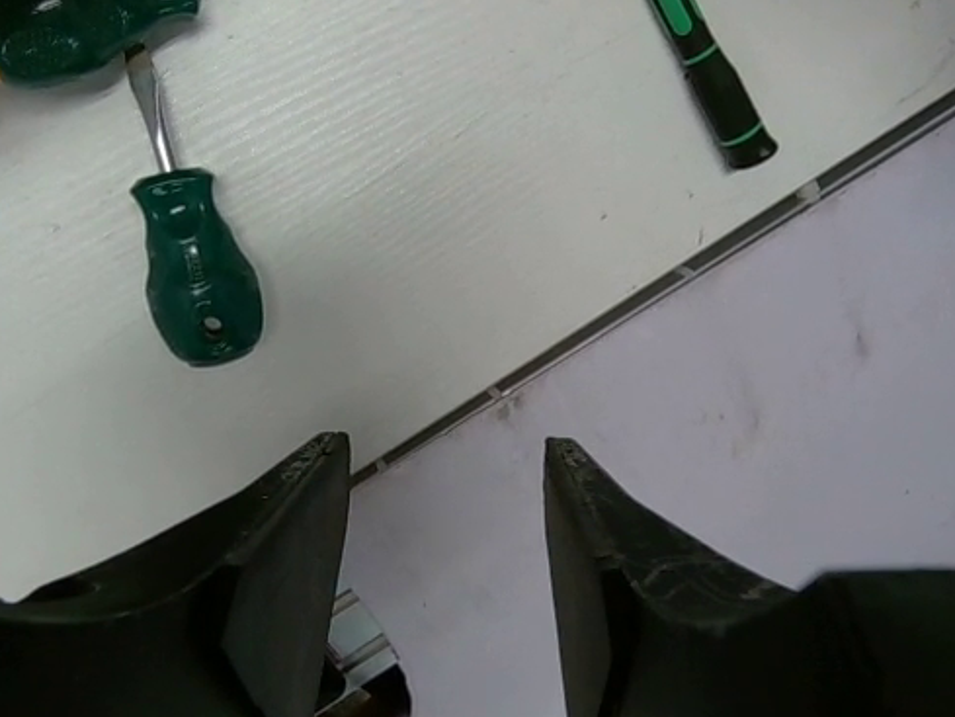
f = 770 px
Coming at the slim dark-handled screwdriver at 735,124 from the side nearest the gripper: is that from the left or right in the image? left
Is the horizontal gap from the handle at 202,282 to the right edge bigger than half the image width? yes
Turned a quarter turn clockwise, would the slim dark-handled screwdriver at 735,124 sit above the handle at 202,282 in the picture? no
